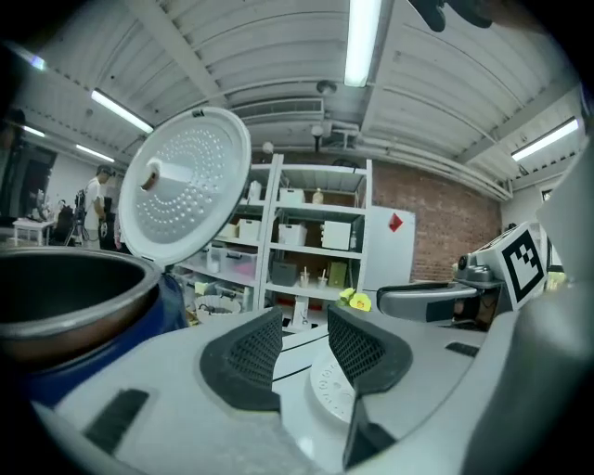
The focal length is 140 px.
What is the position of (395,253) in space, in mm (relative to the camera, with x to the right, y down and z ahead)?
(921, 161, 1233)

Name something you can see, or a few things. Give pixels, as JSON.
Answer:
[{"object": "brick wall", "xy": [446, 228]}, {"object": "ribbed white ceiling", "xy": [277, 56]}]

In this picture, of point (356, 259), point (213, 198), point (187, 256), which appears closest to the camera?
point (187, 256)

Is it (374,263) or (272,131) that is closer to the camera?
(374,263)

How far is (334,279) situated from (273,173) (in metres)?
1.326

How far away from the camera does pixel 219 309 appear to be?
3.956 ft

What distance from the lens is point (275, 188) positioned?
138.2 centimetres

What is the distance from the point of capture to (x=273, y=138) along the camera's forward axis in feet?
5.956

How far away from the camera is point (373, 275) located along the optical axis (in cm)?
124.6

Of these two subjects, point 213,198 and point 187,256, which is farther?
point 213,198

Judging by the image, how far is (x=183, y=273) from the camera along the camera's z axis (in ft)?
5.113

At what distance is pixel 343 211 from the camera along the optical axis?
4.196 feet

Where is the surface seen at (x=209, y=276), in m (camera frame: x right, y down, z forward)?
(-1.141, 0.474, 1.508)

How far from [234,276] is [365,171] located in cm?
171.9

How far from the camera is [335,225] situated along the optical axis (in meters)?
1.307

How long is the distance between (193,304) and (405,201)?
10.433 feet

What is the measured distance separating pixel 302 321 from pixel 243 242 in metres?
1.015

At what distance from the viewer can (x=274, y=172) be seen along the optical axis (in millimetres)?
1388
